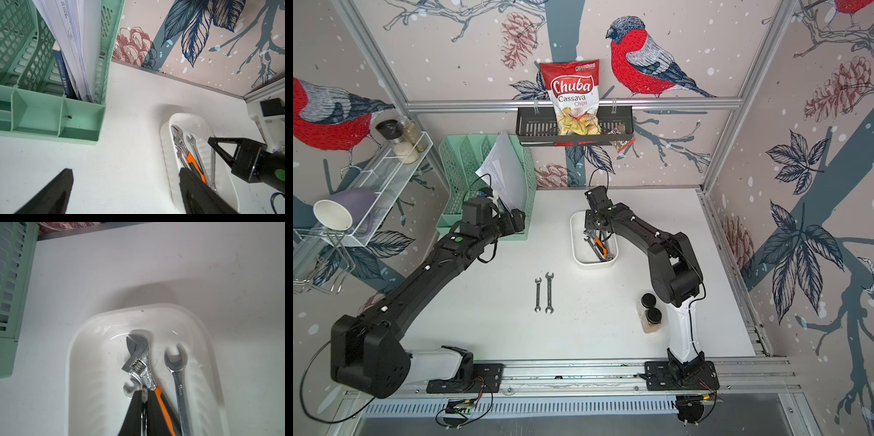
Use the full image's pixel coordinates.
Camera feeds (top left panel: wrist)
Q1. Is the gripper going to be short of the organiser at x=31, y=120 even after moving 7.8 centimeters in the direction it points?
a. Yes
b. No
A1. a.

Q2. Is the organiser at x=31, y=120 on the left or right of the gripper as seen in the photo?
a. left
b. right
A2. a.

